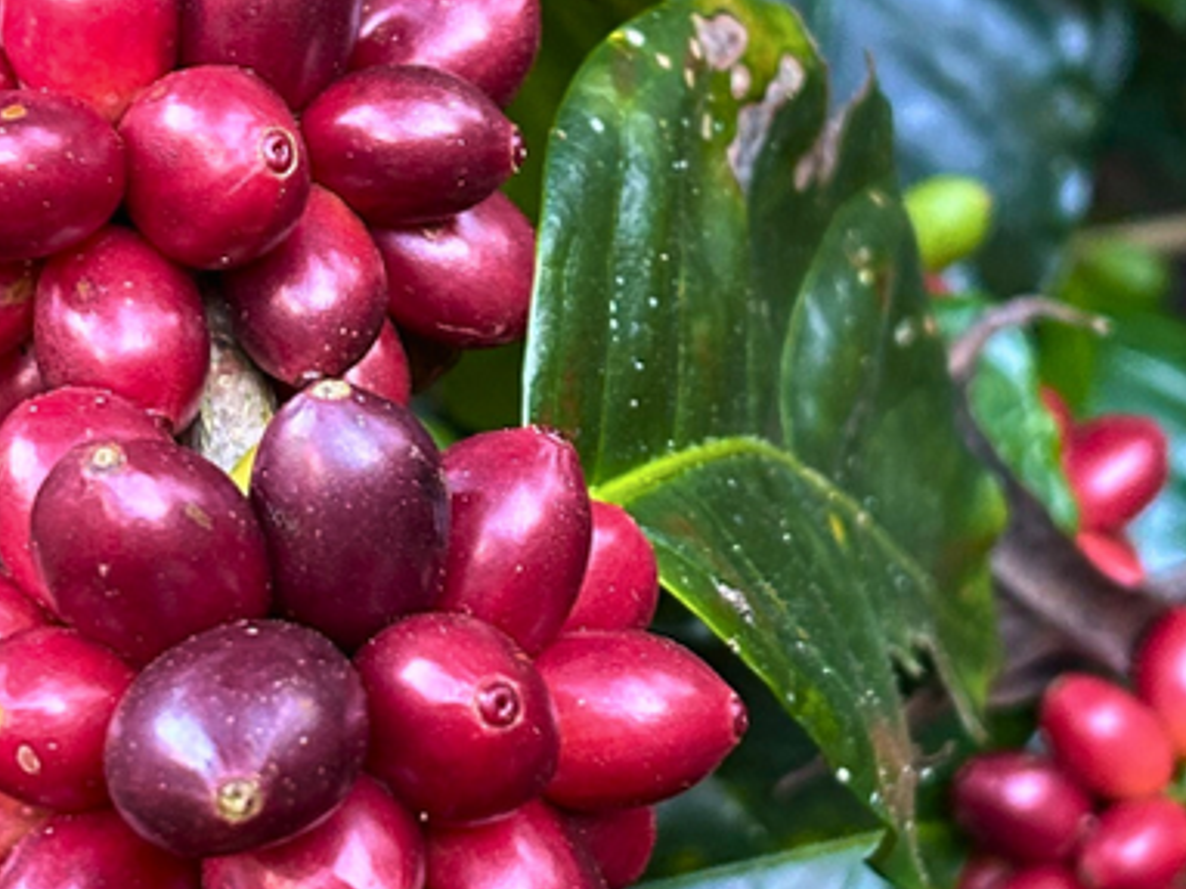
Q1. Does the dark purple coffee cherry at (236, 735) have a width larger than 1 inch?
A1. No.

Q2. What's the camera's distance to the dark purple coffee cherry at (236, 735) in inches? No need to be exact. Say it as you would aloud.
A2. Seven inches.

